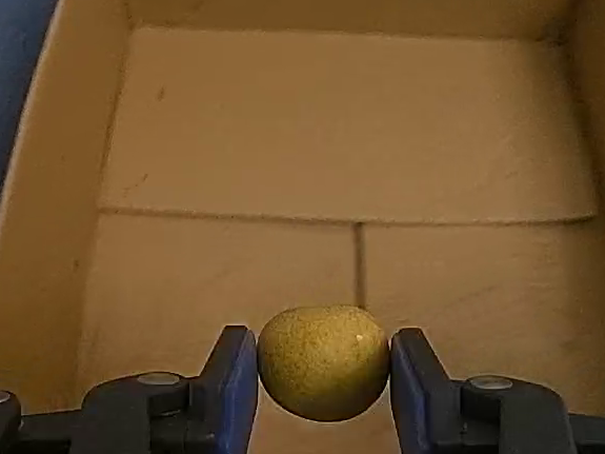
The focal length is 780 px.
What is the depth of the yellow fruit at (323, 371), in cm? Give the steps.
Physical span: about 2.2 cm
Endpoints: (323, 307), (323, 420)
Span in the image = 420 - 307 = 113 px
Depth = focal length * physical span / span in the image = 780 * 2.2 / 113 = 15.2 cm
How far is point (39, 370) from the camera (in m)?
0.302
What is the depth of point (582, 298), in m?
0.379
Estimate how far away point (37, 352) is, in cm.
29.9
